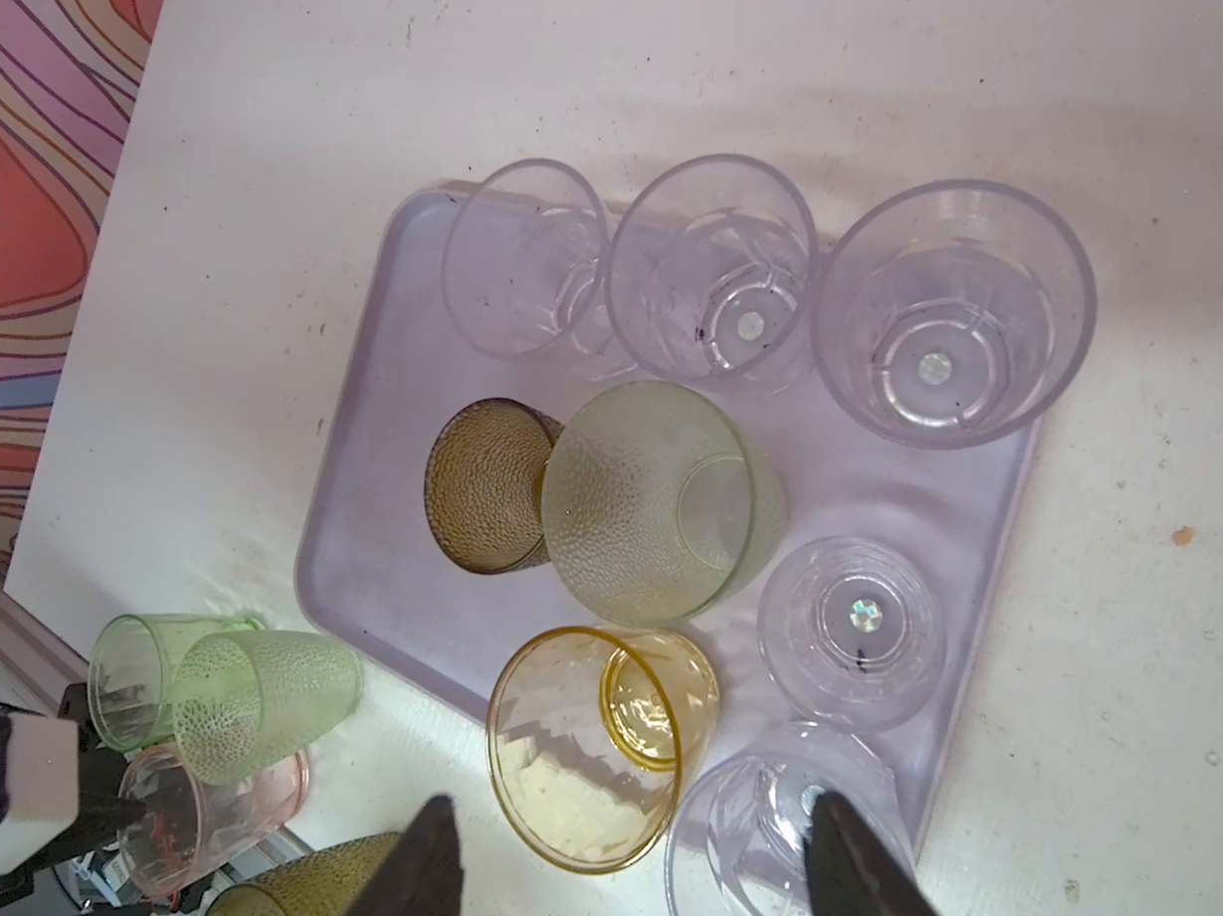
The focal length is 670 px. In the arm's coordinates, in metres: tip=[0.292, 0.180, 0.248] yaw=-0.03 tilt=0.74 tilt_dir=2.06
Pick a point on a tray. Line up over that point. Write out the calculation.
Tray: pixel (367, 517)
Where the gripper would land: (823, 648)
Error right in the image ~ -0.277 m
Error up in the image ~ 0.064 m
Image right, in the arm's axes = (cos(yaw), sin(yaw)) = (cos(-0.03), sin(-0.03)) = (1.000, -0.030)
Image up, in the arm's axes = (-sin(yaw), cos(yaw)) = (0.030, 1.000)
Move = error right * image right + error up * image up = -0.277 * (1.000, -0.030) + 0.064 * (0.030, 1.000) = (-0.275, 0.072) m
New position = tip + move = (0.292, 0.180) + (-0.275, 0.072) = (0.017, 0.252) m
Length of the move = sqrt((-0.275)**2 + 0.072**2) = 0.284 m
Lined up to begin with (within 0.02 m)? 0.284 >= 0.02, so no
